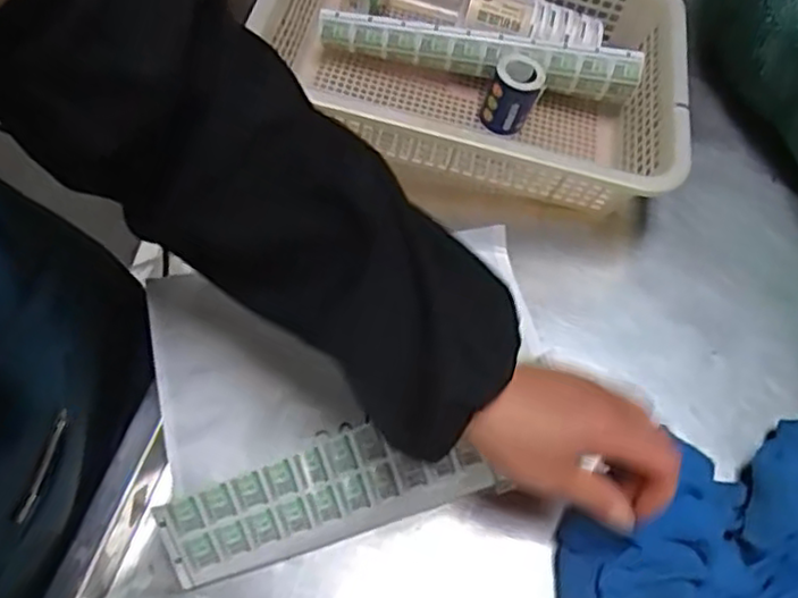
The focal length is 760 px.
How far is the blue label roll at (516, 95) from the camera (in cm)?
68.5
